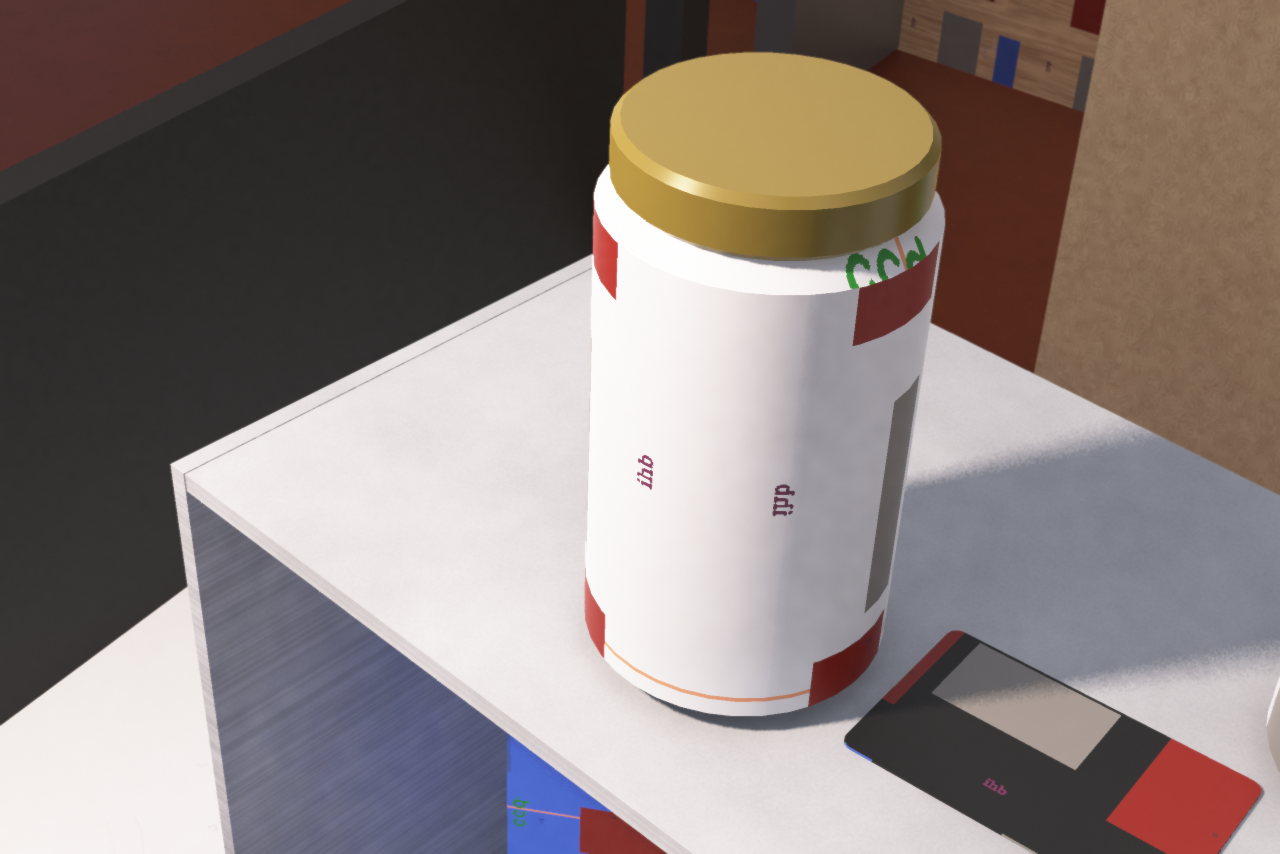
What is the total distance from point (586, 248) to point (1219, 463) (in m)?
0.88

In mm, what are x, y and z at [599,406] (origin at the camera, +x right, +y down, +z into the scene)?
(-9, -5, 429)

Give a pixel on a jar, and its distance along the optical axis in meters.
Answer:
(755, 375), 0.394 meters

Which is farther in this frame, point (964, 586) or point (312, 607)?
point (312, 607)

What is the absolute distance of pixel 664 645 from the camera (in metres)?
0.45

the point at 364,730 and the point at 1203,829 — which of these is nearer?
the point at 1203,829

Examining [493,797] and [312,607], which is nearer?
[312,607]

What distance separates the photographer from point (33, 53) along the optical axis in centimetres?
336.1

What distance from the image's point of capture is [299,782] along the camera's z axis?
0.63m

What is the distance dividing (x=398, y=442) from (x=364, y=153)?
0.37m

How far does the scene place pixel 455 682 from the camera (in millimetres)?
470

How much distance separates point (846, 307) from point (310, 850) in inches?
13.98

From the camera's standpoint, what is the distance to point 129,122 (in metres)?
0.76

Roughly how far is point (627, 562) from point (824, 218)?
0.346 feet

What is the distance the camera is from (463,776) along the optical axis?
70.6cm

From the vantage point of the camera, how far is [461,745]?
69.6cm

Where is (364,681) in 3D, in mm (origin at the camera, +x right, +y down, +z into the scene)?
(-93, 86, 635)

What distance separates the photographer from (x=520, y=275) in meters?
1.04
